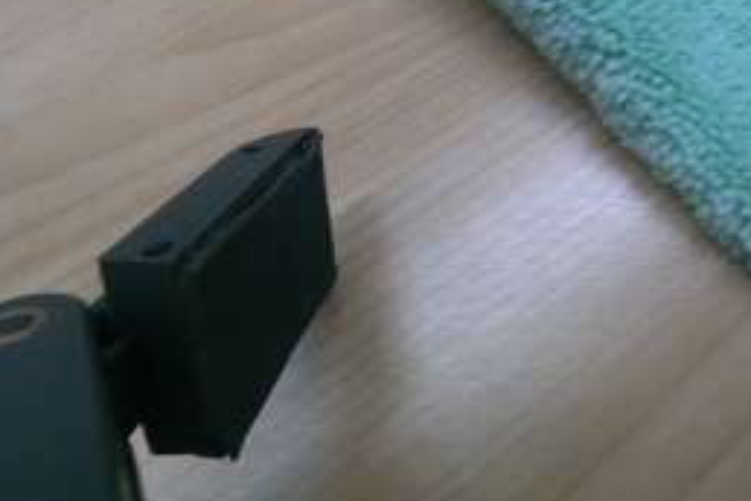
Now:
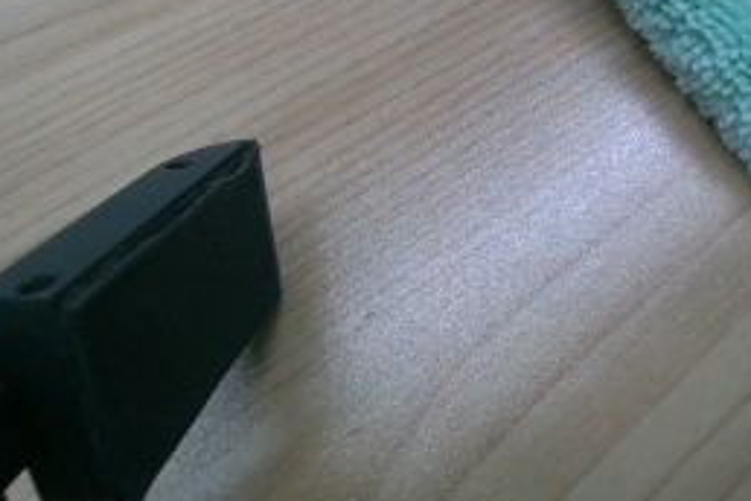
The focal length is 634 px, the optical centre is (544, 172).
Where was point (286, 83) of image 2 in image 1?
hidden
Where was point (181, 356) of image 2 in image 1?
on the gripper
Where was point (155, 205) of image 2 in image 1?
on the gripper
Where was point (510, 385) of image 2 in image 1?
out of view
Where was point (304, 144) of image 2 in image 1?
hidden
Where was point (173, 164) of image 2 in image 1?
on the gripper
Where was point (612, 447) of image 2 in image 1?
out of view
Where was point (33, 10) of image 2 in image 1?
out of view
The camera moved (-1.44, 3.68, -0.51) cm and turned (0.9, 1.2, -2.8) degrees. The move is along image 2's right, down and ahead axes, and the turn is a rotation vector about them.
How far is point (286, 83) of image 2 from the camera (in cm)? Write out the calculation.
Match in image 1: hidden, so can't triangulate
Depth: about 10.8 cm
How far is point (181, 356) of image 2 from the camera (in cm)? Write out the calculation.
Match in image 1: it moves with the camera, so can't triangulate
Depth: about 6.7 cm
